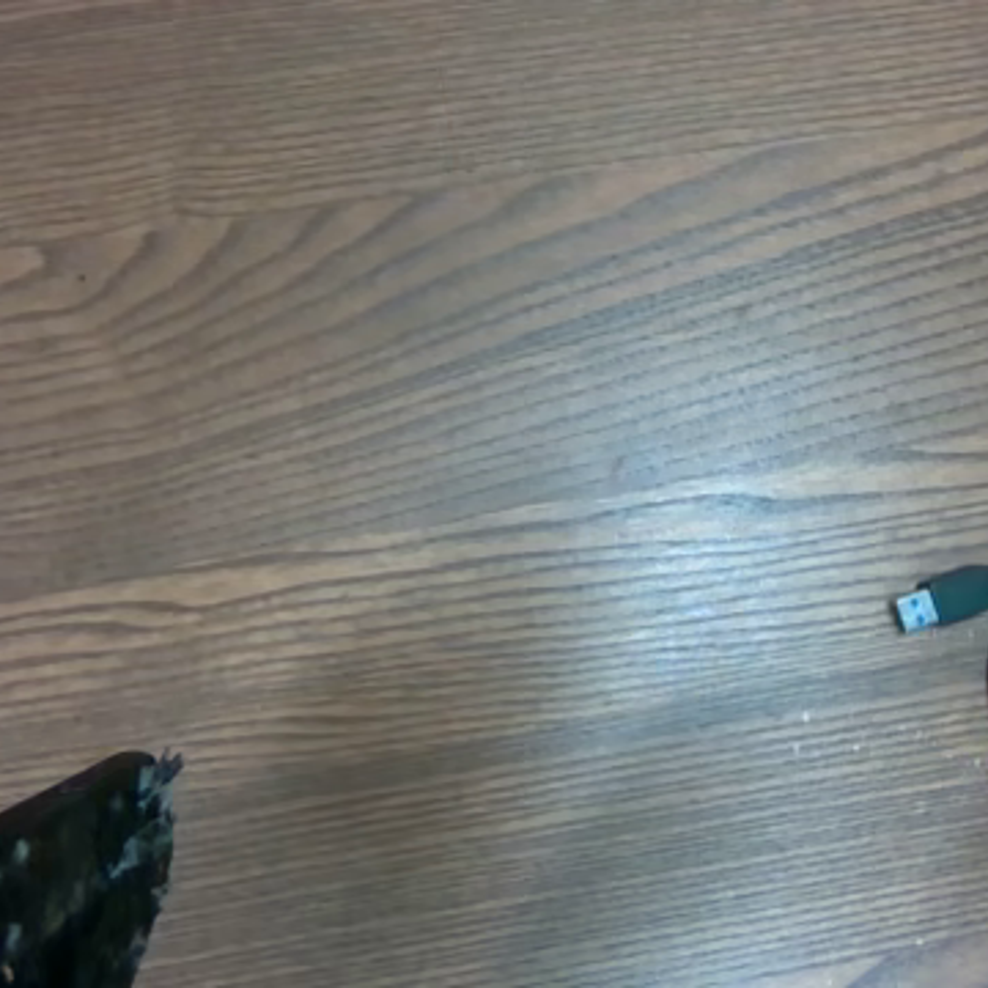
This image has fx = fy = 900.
how far is the hand from the silvery plug located at (920, 605) at the finger tips
Options: 8 centimetres | 23 centimetres | 14 centimetres
-> 23 centimetres
